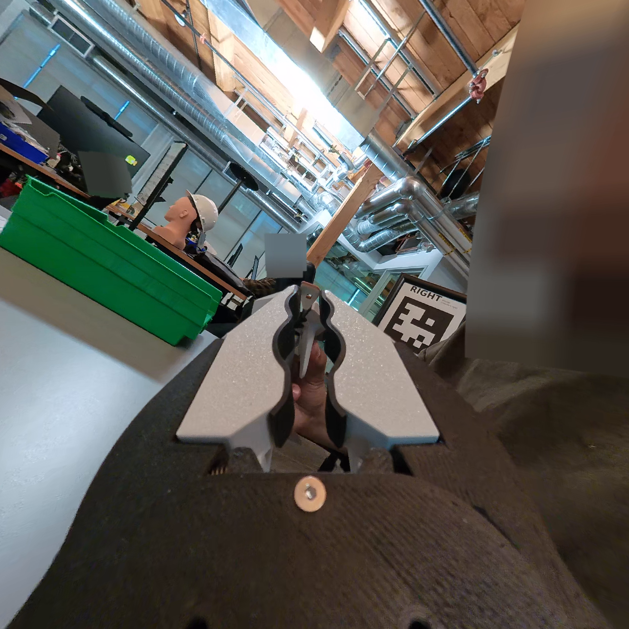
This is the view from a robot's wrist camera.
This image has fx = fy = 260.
The surface at (389, 63) lies at a distance from the green bin at (102, 258) of about 328.3 centimeters.
The photo places the green bin at (102, 258) at a depth of 38.4 centimeters.
Straight-line distance, the surface at (116, 510) to the surface at (49, 276): 47.6 centimeters.
The camera sees the surface at (91, 287) at a depth of 38.9 centimeters.
The estimated depth of the surface at (17, 299) from the camera is 27.7 centimeters.
